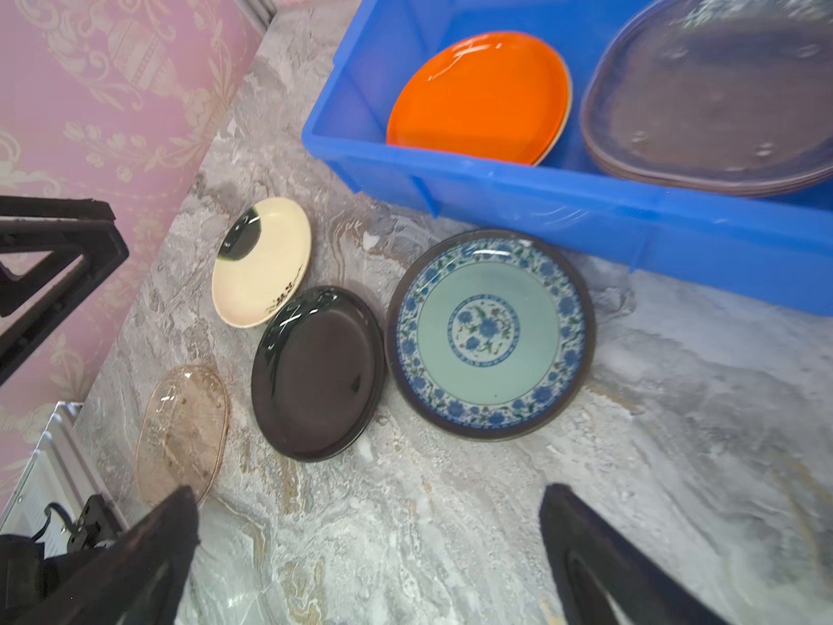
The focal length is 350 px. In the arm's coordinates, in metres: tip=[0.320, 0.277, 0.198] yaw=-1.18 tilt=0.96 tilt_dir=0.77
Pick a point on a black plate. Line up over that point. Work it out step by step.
Black plate: at (317, 378)
Where the gripper would land: (491, 483)
Gap right in the picture ≈ -0.145 m
Gap up in the picture ≈ 0.080 m
Picture right, in the arm's axes = (cos(yaw), sin(yaw)) = (cos(-1.18), sin(-1.18)) = (0.381, -0.925)
Picture up, in the arm's axes = (-sin(yaw), cos(yaw)) = (0.925, 0.381)
Move = gap right · picture right + gap up · picture up = -0.145 · (0.381, -0.925) + 0.080 · (0.925, 0.381) = (0.019, 0.165) m
Goal = tip + move = (0.320, 0.277) + (0.019, 0.165) = (0.339, 0.442) m
Distance to move = √(0.019² + 0.165²) = 0.166 m
Lined up before the move (within 0.02 m)? 0.166 ≥ 0.02, so no
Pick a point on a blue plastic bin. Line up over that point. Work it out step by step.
Blue plastic bin: at (779, 250)
Where the gripper would land: (491, 483)
Gap right in the picture ≈ 0.148 m
Gap up in the picture ≈ 0.092 m
Picture right, in the arm's axes = (cos(yaw), sin(yaw)) = (cos(-1.18), sin(-1.18)) = (0.381, -0.925)
Picture up, in the arm's axes = (-sin(yaw), cos(yaw)) = (0.925, 0.381)
Move = gap right · picture right + gap up · picture up = 0.148 · (0.381, -0.925) + 0.092 · (0.925, 0.381) = (0.141, -0.102) m
Goal = tip + move = (0.320, 0.277) + (0.141, -0.102) = (0.461, 0.175) m
Distance to move = √(0.141² + (-0.102)²) = 0.174 m
Lined up before the move (within 0.02 m)? 0.174 ≥ 0.02, so no
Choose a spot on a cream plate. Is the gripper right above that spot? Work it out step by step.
Cream plate: at (262, 263)
Where the gripper would land: (491, 483)
Gap right in the picture ≈ -0.235 m
Gap up in the picture ≈ 0.219 m
Picture right, in the arm's axes = (cos(yaw), sin(yaw)) = (cos(-1.18), sin(-1.18)) = (0.381, -0.925)
Picture up, in the arm's axes = (-sin(yaw), cos(yaw)) = (0.925, 0.381)
Move = gap right · picture right + gap up · picture up = -0.235 · (0.381, -0.925) + 0.219 · (0.925, 0.381) = (0.113, 0.301) m
Goal = tip + move = (0.320, 0.277) + (0.113, 0.301) = (0.433, 0.578) m
Distance to move = √(0.113² + 0.301²) = 0.322 m
Lined up (within 0.02 m)? 0.322 ≥ 0.02, so no
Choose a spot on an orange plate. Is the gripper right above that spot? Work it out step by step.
Orange plate: at (484, 102)
Where the gripper would land: (491, 483)
Gap right in the picture ≈ 0.038 m
Gap up in the picture ≈ 0.289 m
Picture right, in the arm's axes = (cos(yaw), sin(yaw)) = (cos(-1.18), sin(-1.18)) = (0.381, -0.925)
Picture up, in the arm's axes = (-sin(yaw), cos(yaw)) = (0.925, 0.381)
Move = gap right · picture right + gap up · picture up = 0.038 · (0.381, -0.925) + 0.289 · (0.925, 0.381) = (0.282, 0.075) m
Goal = tip + move = (0.320, 0.277) + (0.282, 0.075) = (0.602, 0.352) m
Distance to move = √(0.282² + 0.075²) = 0.292 m
Lined up (within 0.02 m)? 0.292 ≥ 0.02, so no
